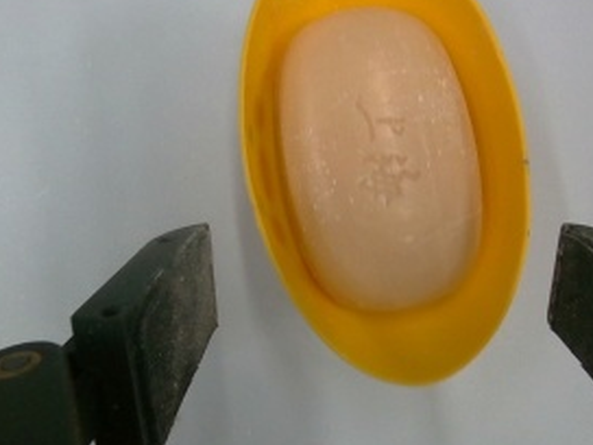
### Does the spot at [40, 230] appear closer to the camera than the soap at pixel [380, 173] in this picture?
no

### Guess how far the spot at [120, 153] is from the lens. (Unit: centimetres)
18.7

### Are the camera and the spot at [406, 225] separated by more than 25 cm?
no

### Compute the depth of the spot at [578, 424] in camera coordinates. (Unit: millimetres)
165

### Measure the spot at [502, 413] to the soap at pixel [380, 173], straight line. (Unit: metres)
0.105

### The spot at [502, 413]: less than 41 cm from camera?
yes

